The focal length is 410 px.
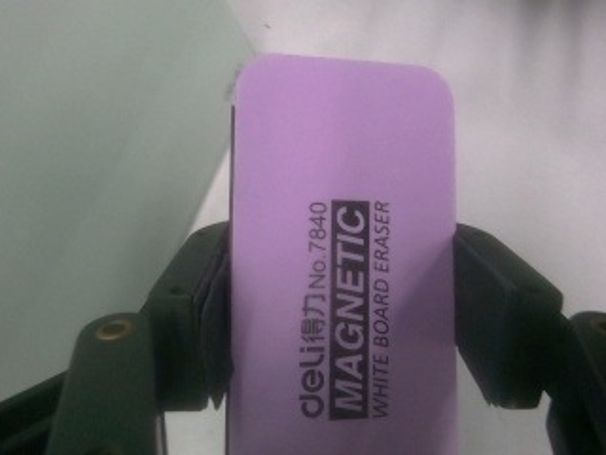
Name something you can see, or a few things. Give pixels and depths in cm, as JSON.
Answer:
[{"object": "magnetic whiteboard eraser", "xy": [341, 275], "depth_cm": 7.8}]

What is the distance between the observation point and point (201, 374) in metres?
0.066

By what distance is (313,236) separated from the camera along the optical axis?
0.078 m

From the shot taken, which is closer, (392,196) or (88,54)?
(392,196)

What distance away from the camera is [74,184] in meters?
0.131

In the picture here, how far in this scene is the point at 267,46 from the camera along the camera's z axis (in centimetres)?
22.2

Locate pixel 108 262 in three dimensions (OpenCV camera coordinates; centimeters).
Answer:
(-7.0, 1.3, 14.7)

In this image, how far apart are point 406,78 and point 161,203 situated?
4.50 inches

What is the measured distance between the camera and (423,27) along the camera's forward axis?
227mm

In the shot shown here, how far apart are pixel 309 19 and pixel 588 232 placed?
17.6 centimetres

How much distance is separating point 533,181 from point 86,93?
188mm

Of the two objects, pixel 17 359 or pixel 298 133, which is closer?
pixel 298 133

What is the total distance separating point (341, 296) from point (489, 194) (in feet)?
0.458

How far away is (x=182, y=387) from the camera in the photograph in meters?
0.067

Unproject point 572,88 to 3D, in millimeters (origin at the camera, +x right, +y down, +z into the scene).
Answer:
(139, -72, 212)

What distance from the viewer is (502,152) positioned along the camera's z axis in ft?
0.649

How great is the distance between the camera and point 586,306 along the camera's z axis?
0.171m
